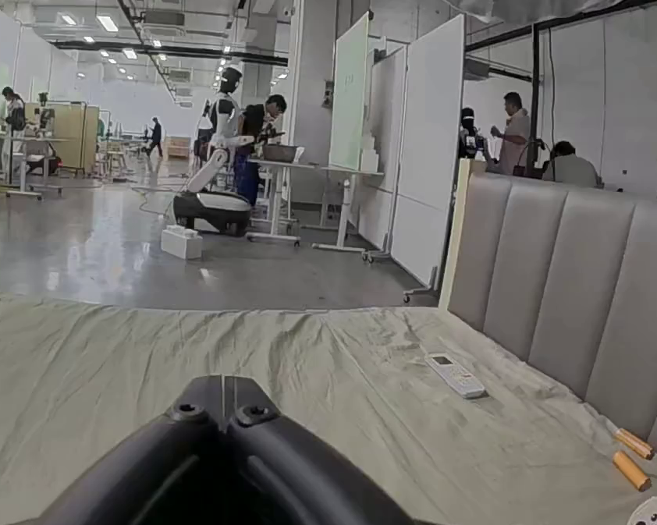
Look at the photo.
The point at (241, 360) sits 2.5 ft from the camera.
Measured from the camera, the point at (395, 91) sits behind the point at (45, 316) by 9.4 ft.
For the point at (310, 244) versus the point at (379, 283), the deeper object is the point at (310, 244).
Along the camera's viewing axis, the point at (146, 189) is 19.1 ft out.
